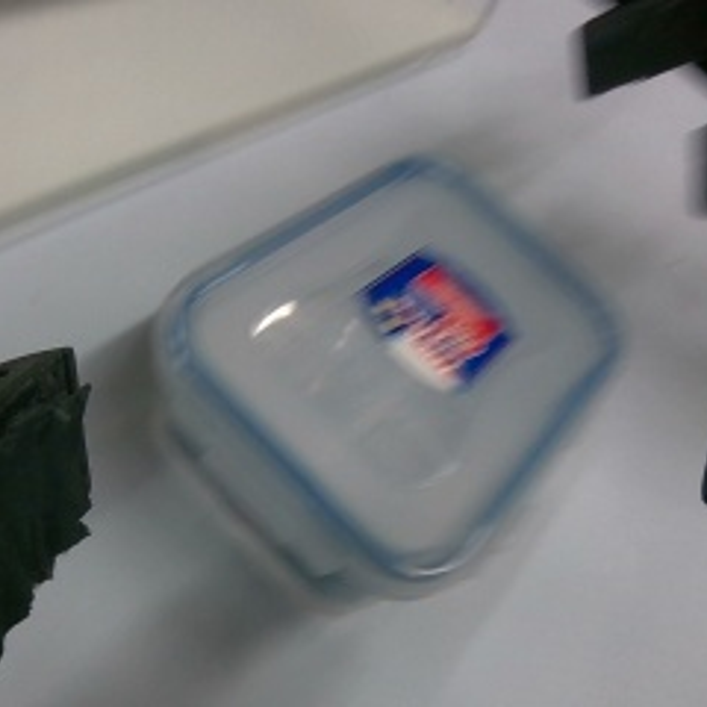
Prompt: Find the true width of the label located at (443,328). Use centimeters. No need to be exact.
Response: I'd say 4 centimeters.

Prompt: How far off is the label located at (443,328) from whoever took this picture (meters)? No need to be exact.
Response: The label located at (443,328) sits about 0.17 meters away.

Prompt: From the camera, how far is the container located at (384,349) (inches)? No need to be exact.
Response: It's 6 inches away.

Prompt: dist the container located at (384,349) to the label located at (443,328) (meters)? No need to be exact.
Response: 0.02 meters or so.

